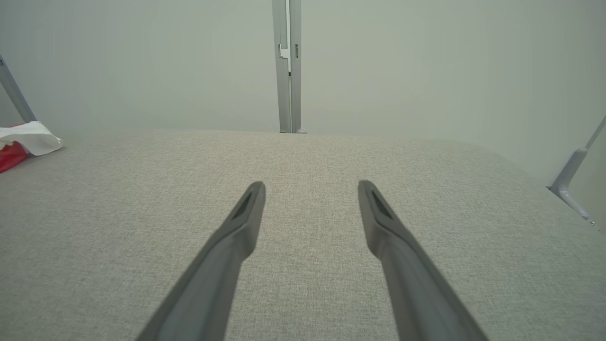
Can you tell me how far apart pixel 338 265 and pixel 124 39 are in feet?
2.622

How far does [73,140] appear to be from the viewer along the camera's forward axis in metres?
0.408

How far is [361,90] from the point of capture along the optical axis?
2.109ft

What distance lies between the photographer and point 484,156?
388 millimetres

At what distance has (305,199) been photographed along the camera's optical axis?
27.5 cm

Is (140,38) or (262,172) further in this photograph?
(140,38)

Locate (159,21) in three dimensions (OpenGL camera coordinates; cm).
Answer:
(-37.0, 38.5, -59.1)

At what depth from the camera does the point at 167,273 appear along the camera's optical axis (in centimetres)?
20.0

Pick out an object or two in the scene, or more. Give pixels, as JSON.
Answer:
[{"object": "garment", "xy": [28, 137]}]

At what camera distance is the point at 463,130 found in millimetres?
675

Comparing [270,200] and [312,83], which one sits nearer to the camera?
[270,200]

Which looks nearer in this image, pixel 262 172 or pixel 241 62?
pixel 262 172

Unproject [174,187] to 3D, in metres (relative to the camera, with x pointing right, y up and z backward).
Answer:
(-0.161, -0.023, -0.292)

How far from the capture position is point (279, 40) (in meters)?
0.595

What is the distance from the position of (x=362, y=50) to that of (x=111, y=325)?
0.663m

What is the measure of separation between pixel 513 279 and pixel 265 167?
11.57 inches

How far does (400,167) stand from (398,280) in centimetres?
30.2

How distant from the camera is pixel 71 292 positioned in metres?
0.184
